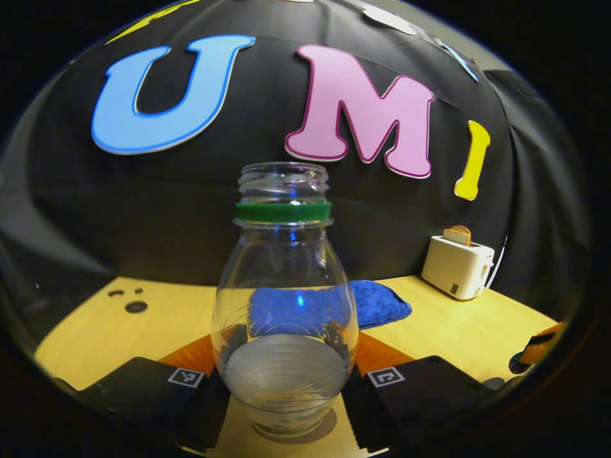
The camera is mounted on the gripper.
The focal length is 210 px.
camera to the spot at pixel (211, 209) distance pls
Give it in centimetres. ~33.9 cm
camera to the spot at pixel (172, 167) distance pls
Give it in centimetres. ~28.6 cm
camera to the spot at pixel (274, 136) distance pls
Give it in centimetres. ~30.9 cm
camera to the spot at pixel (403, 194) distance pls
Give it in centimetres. ~42.1 cm
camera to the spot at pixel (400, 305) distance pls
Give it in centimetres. ~36.3 cm
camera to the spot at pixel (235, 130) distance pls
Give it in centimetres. ~28.9 cm
